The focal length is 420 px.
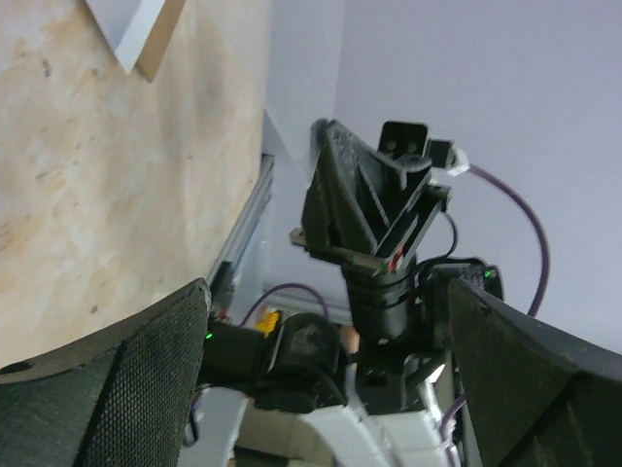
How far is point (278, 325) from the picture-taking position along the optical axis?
431 millimetres

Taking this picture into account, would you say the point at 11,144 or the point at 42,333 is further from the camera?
the point at 42,333

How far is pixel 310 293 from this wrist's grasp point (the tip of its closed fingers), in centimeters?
65.5

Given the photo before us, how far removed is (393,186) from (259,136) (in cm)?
29.6

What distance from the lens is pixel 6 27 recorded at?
0.136 metres

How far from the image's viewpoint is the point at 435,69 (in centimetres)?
52.1

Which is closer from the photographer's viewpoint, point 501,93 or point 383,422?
point 383,422

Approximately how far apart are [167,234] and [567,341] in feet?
0.887

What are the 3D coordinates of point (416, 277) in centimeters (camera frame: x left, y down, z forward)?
(-8.3, 3.5, 32.8)

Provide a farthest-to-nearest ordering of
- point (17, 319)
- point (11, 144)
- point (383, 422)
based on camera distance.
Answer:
point (383, 422) → point (17, 319) → point (11, 144)

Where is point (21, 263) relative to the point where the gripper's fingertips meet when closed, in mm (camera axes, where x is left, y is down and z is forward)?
(119, -8, 17)

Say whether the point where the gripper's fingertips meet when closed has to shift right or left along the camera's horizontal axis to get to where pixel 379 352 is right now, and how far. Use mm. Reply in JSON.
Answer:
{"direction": "right", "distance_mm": 51}

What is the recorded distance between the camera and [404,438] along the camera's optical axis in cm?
40.7

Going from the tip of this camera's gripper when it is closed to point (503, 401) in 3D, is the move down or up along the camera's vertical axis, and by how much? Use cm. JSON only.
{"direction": "down", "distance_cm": 2.0}

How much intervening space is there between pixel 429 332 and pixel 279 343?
14.0cm

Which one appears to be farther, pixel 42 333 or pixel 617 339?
pixel 617 339

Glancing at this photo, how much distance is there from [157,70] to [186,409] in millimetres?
180

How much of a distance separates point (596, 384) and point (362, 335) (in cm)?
29.5

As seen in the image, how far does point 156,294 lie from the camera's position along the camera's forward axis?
1.022 feet

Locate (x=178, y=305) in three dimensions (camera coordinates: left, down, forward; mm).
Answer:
(36, 20, 117)

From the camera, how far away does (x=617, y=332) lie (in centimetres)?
73.1

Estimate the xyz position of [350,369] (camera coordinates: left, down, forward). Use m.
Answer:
(-0.038, 0.130, 0.401)

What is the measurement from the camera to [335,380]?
0.380 meters

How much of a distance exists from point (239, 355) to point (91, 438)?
33.2 cm

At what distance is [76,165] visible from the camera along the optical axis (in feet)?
0.612

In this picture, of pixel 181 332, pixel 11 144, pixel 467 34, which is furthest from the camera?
pixel 467 34

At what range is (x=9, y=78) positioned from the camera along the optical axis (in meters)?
0.141
